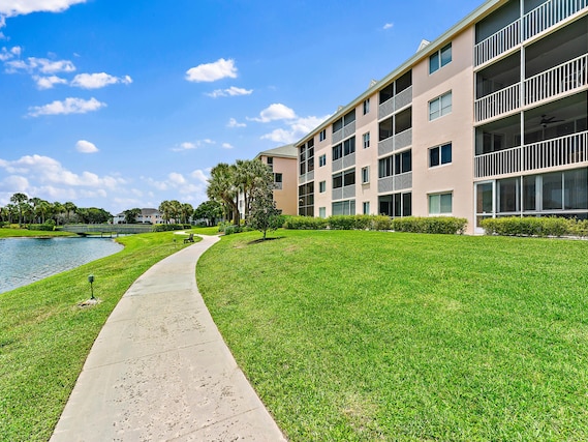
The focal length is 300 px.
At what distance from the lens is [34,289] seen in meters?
11.0

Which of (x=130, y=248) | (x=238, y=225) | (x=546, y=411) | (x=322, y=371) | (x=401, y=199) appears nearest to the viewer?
(x=546, y=411)

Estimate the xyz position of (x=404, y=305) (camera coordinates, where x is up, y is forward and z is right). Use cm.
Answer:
(-157, 546, 204)

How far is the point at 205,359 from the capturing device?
4.43 meters

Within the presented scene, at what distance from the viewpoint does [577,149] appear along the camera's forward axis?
11102mm

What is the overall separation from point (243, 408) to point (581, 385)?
140 inches

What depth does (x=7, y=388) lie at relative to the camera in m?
3.82

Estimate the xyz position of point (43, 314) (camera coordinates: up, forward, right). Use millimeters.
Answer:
(-2226, 7155, -5984)

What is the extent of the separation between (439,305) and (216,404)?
4019mm

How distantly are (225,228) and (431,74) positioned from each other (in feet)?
78.3

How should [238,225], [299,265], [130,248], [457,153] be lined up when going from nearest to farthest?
[299,265] < [457,153] < [130,248] < [238,225]

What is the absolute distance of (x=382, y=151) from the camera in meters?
22.0

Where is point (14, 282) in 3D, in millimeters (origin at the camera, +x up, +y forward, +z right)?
(-3329, 16338, -15233)

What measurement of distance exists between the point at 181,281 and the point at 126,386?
643cm

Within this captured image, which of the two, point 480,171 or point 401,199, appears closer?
point 480,171

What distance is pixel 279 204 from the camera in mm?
40644

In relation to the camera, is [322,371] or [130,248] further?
[130,248]

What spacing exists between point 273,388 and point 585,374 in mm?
3478

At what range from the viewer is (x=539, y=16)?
40.1ft

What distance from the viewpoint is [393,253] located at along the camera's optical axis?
9293mm

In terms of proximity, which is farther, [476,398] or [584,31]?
[584,31]

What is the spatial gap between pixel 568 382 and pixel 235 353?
4119 millimetres

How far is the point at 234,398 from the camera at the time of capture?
3.44m
